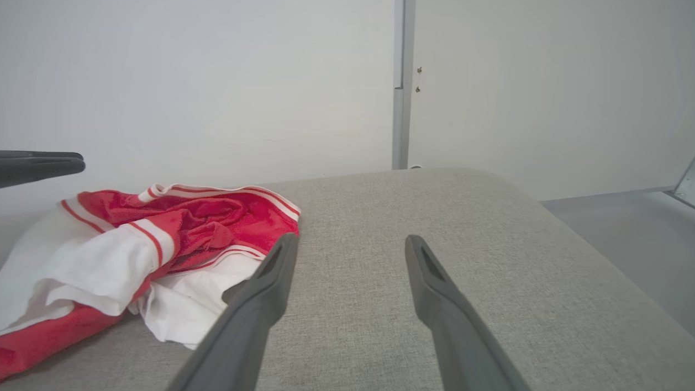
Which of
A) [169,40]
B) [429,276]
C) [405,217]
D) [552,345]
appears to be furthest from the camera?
[169,40]

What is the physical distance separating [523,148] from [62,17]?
38.91 inches

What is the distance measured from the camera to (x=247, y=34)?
496 mm

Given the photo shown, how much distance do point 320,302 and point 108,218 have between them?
0.203 m

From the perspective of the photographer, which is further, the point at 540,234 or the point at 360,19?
the point at 360,19

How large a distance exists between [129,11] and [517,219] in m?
0.664

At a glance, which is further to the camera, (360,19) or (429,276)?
(360,19)

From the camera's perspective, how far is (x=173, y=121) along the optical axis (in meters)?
0.529

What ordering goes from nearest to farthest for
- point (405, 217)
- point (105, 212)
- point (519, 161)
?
point (105, 212), point (405, 217), point (519, 161)

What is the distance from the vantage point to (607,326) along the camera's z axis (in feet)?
0.619

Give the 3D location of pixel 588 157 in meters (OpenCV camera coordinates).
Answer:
(0.687, -0.108, 0.770)

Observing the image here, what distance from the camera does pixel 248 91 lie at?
0.533 metres

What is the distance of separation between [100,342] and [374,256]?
227 mm

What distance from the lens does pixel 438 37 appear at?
57.5 cm

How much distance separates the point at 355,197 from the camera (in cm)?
37.0

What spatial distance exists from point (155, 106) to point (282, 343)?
0.527m

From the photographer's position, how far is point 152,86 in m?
0.500

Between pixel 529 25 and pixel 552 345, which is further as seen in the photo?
pixel 529 25

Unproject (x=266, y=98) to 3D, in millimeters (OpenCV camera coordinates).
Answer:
(-157, -187, 543)

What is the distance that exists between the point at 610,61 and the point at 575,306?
0.747m

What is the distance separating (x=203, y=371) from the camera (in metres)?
0.059

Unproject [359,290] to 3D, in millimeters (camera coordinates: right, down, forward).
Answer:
(10, 80, 226)

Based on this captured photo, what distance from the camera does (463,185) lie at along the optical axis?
405 millimetres
